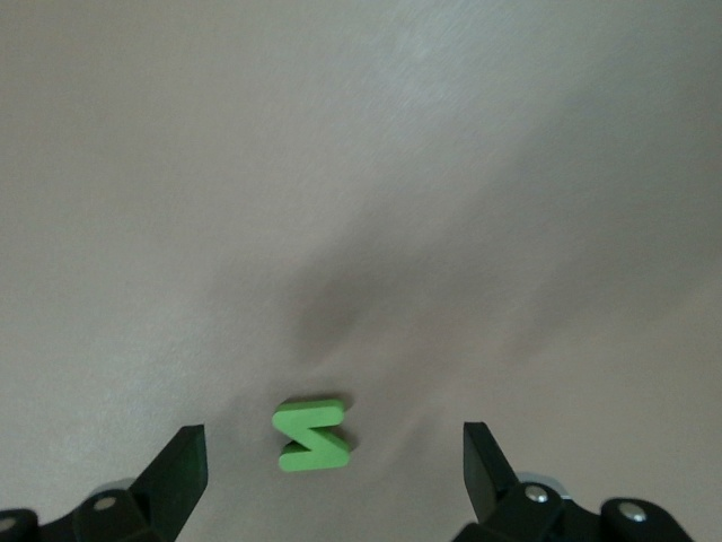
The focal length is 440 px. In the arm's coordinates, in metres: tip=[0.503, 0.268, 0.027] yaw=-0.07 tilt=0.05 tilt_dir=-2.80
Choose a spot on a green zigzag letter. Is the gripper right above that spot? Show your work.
Green zigzag letter: pixel (317, 448)
Spot straight below the gripper: (342, 394)
Error right in the picture ≈ -0.011 m
Error up in the picture ≈ -0.023 m
Picture right, in the arm's axes = (cos(yaw), sin(yaw)) = (cos(-0.07), sin(-0.07)) = (0.998, -0.070)
Picture up, in the arm's axes = (-sin(yaw), cos(yaw)) = (0.070, 0.998)
Move = error right · picture right + error up · picture up = -0.011 · (0.998, -0.070) + (-0.023) · (0.070, 0.998) = (-0.013, -0.022) m
Target = tip + move = (0.503, 0.268) + (-0.013, -0.022) = (0.490, 0.246) m
Length of the move = √((-0.013)² + (-0.022)²) = 0.026 m
Lined up (within 0.02 m)? 0.026 ≥ 0.02, so no
